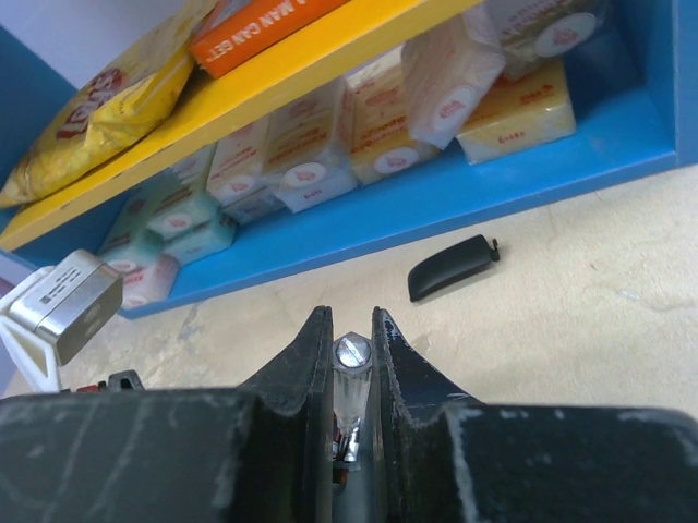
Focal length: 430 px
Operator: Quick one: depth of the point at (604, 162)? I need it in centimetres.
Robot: 24.0 cm
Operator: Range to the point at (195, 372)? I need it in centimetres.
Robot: 35.5 cm
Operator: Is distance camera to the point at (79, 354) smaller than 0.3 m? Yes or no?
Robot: no
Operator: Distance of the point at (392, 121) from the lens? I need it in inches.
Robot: 12.8 in
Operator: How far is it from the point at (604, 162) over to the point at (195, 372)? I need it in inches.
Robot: 13.0 in
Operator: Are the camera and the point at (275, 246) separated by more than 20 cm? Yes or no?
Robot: yes
